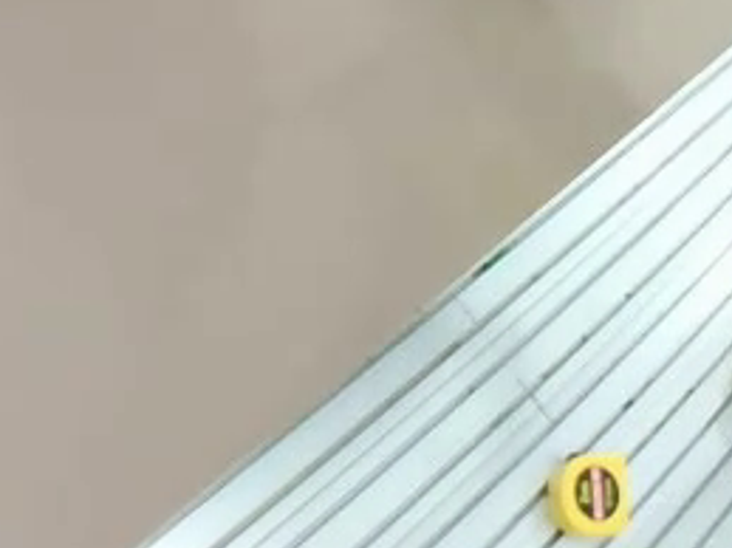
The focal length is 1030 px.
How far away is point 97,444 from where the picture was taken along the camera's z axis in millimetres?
478

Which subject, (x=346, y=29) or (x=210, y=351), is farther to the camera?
(x=346, y=29)

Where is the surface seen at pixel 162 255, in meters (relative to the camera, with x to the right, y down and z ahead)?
(-0.104, -0.010, 0.520)

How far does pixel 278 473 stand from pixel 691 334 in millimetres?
367

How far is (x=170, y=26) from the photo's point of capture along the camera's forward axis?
0.563 meters

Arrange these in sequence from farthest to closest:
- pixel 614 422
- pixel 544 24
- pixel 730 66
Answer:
pixel 730 66 → pixel 614 422 → pixel 544 24

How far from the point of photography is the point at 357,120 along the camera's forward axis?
23.21 inches

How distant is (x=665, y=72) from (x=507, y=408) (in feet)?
0.867

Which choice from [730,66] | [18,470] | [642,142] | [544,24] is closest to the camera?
[18,470]

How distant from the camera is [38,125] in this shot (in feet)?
1.689

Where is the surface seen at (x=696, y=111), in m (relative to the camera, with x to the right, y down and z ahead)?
(0.298, -0.147, 0.887)

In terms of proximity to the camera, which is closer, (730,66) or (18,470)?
(18,470)

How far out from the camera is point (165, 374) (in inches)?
19.74

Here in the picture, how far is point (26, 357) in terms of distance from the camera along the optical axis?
478 millimetres

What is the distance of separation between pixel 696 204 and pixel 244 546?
48.4cm

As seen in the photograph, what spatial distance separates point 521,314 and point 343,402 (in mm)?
159

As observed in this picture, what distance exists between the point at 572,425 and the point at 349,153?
291 mm

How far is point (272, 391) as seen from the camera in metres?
0.520

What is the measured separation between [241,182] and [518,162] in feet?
0.581

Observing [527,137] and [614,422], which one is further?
[614,422]

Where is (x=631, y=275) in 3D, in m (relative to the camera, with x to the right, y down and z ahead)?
(0.213, 0.000, 0.804)

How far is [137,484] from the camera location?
479 mm

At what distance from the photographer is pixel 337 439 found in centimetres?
67.2
